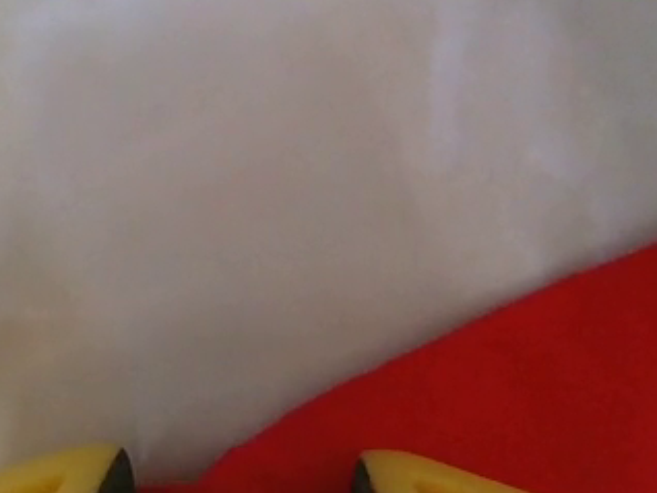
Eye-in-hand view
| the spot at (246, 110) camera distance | 8.9 centimetres. |
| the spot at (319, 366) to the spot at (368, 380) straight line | 0.6 centimetres. |
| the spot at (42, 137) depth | 8.5 centimetres. |
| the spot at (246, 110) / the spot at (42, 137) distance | 2.2 centimetres. |
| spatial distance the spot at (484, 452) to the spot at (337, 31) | 5.3 centimetres. |
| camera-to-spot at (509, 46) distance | 9.3 centimetres. |
